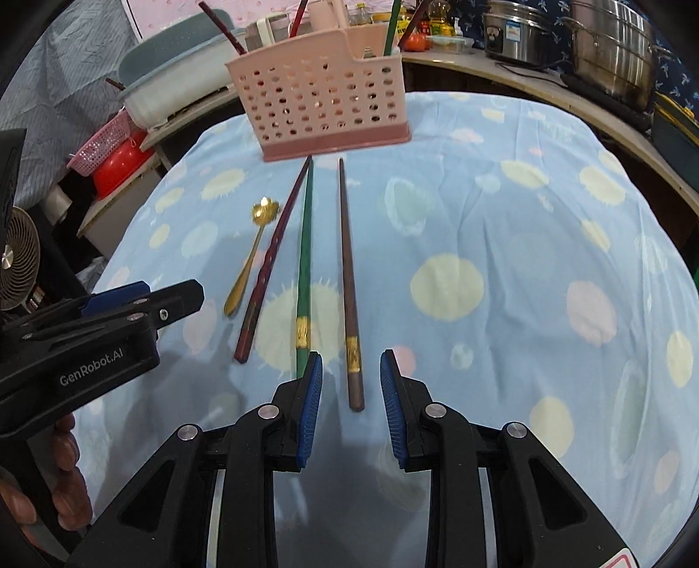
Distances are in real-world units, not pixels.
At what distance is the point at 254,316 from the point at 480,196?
0.201 metres

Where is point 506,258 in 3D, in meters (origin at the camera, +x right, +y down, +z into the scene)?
(0.106, -0.025, 0.164)

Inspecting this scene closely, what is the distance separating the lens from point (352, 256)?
0.618ft

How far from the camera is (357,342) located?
150 mm

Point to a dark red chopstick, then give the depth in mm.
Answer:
(269, 260), 197 mm

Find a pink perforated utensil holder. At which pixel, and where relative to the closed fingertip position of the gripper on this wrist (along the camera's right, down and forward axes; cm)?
(321, 104), offset (-3.4, -24.2, 11.2)

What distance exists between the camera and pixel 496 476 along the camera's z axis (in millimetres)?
56

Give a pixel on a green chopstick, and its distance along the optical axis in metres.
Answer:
(304, 261), 0.190 metres

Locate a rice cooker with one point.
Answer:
[519,31]

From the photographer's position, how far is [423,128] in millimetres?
286

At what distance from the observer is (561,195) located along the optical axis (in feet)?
0.600

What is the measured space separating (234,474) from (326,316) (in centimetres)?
12.0

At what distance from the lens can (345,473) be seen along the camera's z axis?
113 millimetres

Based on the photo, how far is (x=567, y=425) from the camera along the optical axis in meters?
0.098

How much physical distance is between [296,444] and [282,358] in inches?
3.63

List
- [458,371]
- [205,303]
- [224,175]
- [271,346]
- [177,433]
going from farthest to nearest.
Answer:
[224,175] > [205,303] > [271,346] > [458,371] > [177,433]

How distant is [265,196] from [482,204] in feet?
0.678

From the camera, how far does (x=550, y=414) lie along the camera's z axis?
10.5 cm

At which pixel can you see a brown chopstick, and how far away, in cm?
(348, 279), 17.7 cm

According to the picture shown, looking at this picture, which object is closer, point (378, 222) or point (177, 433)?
point (177, 433)

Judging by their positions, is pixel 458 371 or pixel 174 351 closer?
pixel 458 371

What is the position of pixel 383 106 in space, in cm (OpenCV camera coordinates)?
(3.4, -20.2, 24.0)
